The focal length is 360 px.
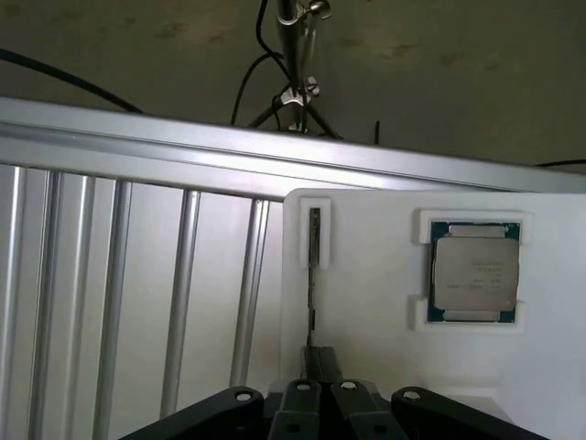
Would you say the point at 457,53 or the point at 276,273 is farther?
the point at 457,53

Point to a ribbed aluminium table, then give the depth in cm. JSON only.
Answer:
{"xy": [137, 275], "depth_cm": 20.8}

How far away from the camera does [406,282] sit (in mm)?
196

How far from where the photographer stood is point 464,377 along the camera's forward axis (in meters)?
0.20

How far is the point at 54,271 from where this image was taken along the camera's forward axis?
209mm

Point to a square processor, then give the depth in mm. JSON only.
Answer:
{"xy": [474, 272], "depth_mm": 182}

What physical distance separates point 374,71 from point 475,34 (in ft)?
1.03

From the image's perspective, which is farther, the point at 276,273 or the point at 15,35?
the point at 15,35

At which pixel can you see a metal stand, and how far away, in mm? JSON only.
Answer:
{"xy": [294, 55], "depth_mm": 459}

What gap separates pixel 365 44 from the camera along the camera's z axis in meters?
1.04

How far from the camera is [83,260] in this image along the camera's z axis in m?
0.21

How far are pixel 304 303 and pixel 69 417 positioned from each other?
0.520ft

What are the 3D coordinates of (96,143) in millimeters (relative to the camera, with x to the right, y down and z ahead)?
(-112, -46, 205)

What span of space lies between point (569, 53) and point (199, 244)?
1284 millimetres

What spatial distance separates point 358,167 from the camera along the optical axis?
20.1 centimetres

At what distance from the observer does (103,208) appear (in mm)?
206

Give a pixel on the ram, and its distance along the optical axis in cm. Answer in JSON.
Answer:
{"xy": [314, 240], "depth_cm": 17.7}

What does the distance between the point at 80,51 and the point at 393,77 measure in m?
0.92

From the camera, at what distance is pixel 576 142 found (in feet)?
3.37

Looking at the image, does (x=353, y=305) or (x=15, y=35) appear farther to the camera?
(x=15, y=35)

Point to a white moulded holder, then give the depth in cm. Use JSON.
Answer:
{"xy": [367, 302], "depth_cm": 19.7}

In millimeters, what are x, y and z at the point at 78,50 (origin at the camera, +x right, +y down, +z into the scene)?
(-625, -506, 1040)
